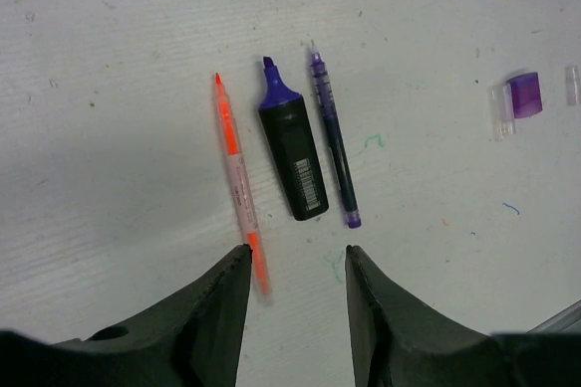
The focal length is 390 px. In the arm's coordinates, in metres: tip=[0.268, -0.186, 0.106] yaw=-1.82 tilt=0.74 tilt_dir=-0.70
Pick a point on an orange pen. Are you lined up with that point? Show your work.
Orange pen: pixel (237, 174)
Going straight down, the gripper lands at: (251, 199)
Offset right in the image: about -0.007 m
Offset up in the image: about 0.016 m
Image right, in the arm's axes = (cos(yaw), sin(yaw)) = (cos(-1.82), sin(-1.82)) = (-0.247, -0.969)
Image up, in the arm's axes = (-sin(yaw), cos(yaw)) = (0.969, -0.247)
Move = offset right * image right + offset up * image up = -0.007 * (-0.247, -0.969) + 0.016 * (0.969, -0.247) = (0.017, 0.003) m
Goal = tip + move = (0.268, -0.186) + (0.017, 0.003) = (0.285, -0.183) m
Length of the move = sqrt(0.017^2 + 0.003^2) = 0.017 m
Lined up (within 0.02 m)? 0.017 < 0.02, so yes
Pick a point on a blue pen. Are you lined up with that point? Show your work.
Blue pen: pixel (317, 67)
Going straight down, the gripper lands at: (251, 199)
Offset right in the image: about 0.042 m
Offset up in the image: about 0.078 m
Image right, in the arm's axes = (cos(yaw), sin(yaw)) = (cos(-1.82), sin(-1.82)) = (-0.247, -0.969)
Image up, in the arm's axes = (-sin(yaw), cos(yaw)) = (0.969, -0.247)
Move = offset right * image right + offset up * image up = 0.042 * (-0.247, -0.969) + 0.078 * (0.969, -0.247) = (0.065, -0.060) m
Goal = tip + move = (0.268, -0.186) + (0.065, -0.060) = (0.333, -0.246) m
Length of the move = sqrt(0.065^2 + (-0.060)^2) = 0.088 m
Lined up (within 0.02 m)? 0.088 >= 0.02, so no
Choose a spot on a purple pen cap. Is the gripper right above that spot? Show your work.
Purple pen cap: pixel (525, 87)
Going straight down, the gripper lands at: (251, 199)
Offset right in the image: about 0.214 m
Offset up in the image: about 0.073 m
Image right, in the arm's axes = (cos(yaw), sin(yaw)) = (cos(-1.82), sin(-1.82)) = (-0.247, -0.969)
Image up, in the arm's axes = (-sin(yaw), cos(yaw)) = (0.969, -0.247)
Move = offset right * image right + offset up * image up = 0.214 * (-0.247, -0.969) + 0.073 * (0.969, -0.247) = (0.018, -0.225) m
Goal = tip + move = (0.268, -0.186) + (0.018, -0.225) = (0.286, -0.411) m
Length of the move = sqrt(0.018^2 + (-0.225)^2) = 0.226 m
Lined up (within 0.02 m)? 0.226 >= 0.02, so no
